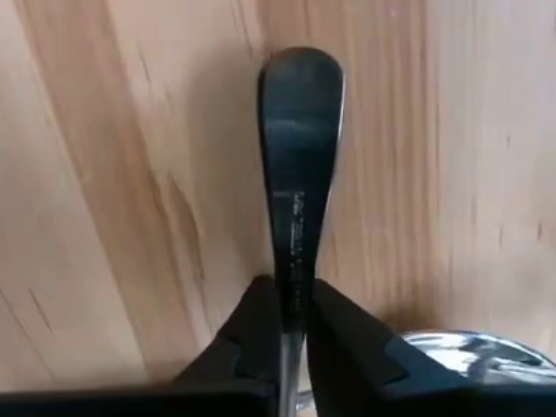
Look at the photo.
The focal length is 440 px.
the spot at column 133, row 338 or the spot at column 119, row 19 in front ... The spot at column 119, row 19.
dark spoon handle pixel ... column 295, row 178
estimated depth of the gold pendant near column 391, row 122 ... No gold pendant in this image.
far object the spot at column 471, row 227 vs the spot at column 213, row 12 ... The spot at column 471, row 227.
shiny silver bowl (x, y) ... column 470, row 353
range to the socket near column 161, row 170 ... Not found.
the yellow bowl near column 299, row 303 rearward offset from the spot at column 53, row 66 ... Not in frame.
